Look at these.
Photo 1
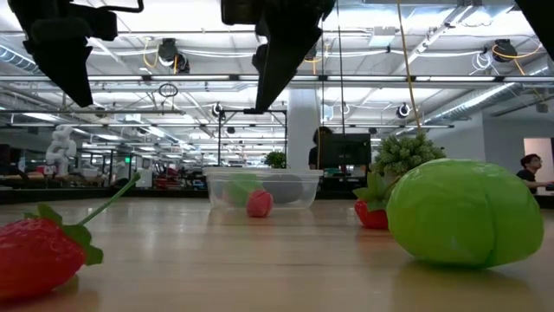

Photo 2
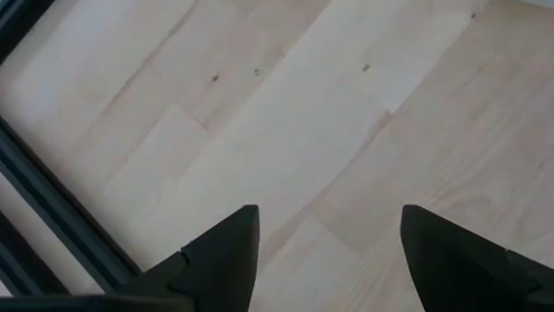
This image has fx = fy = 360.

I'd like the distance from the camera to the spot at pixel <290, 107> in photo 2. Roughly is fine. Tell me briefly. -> Estimated at 27 cm.
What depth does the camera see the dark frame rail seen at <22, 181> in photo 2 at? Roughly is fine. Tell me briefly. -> Roughly 29 cm from the viewpoint.
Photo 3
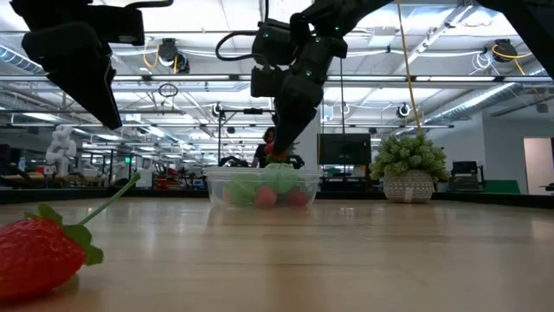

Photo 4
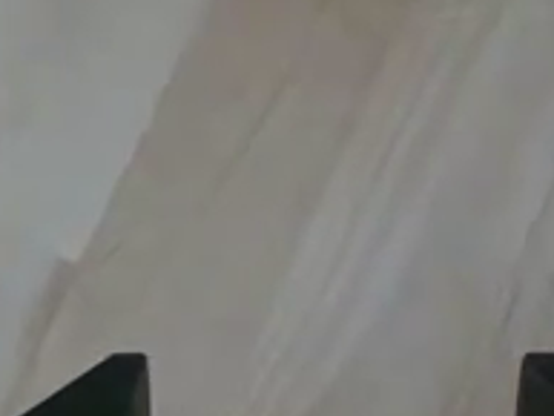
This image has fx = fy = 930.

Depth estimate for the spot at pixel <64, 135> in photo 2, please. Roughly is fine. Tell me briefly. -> It's 31 cm away.
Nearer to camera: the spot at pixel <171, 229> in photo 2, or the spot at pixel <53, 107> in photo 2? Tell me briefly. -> The closer one is the spot at pixel <171, 229> in photo 2.
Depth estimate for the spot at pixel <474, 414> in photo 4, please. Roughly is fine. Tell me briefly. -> The spot at pixel <474, 414> in photo 4 sits about 20 cm away.
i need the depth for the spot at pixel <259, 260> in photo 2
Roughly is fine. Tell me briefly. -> Somewhere near 26 cm.
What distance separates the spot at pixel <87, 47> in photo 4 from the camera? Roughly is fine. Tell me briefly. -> Roughly 24 cm.
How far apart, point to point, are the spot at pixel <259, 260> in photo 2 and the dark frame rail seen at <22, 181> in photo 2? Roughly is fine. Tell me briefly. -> About 20 cm, straight-line.
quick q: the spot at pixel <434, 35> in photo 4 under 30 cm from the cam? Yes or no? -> Yes.
